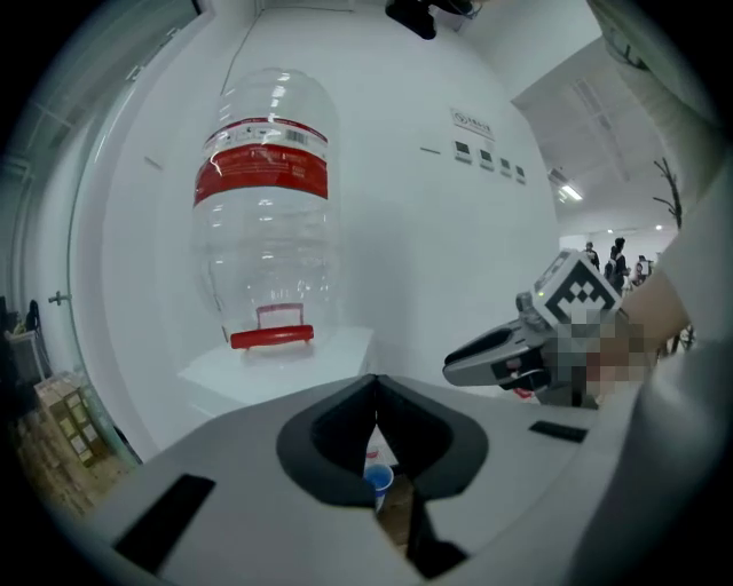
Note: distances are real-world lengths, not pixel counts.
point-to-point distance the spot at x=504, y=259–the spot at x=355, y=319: 66.5 cm
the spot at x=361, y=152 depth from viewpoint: 46.7 cm
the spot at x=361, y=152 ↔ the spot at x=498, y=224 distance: 60.8 cm
